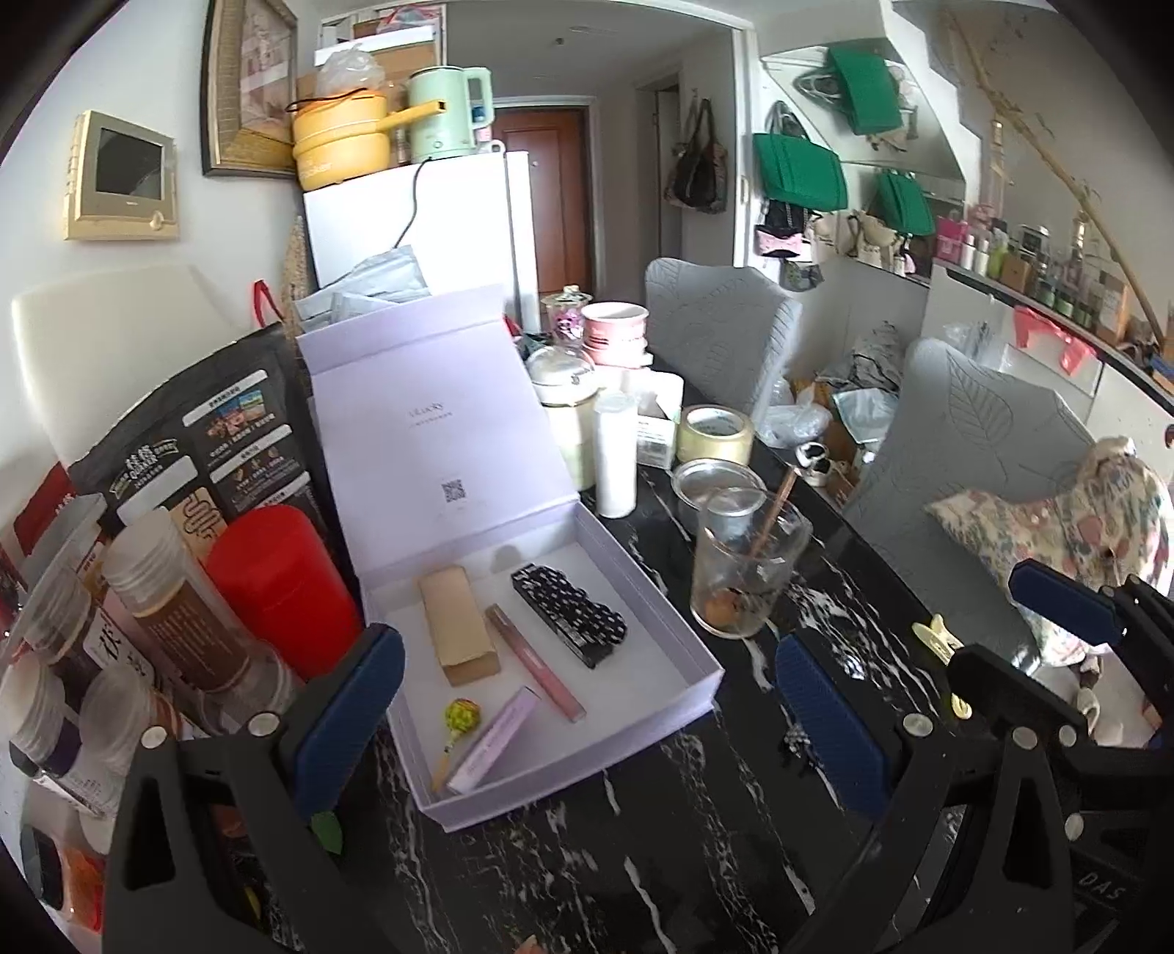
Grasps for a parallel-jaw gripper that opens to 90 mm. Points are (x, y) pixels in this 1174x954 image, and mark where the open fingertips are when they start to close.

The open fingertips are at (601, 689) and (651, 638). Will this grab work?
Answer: No

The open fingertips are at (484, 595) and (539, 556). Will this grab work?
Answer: No

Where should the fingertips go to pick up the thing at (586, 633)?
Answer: [[534, 643], [599, 594]]

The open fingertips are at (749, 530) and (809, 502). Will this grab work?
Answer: Yes

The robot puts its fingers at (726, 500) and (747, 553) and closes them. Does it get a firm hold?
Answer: Yes

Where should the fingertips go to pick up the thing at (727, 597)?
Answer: [[690, 564], [803, 575]]

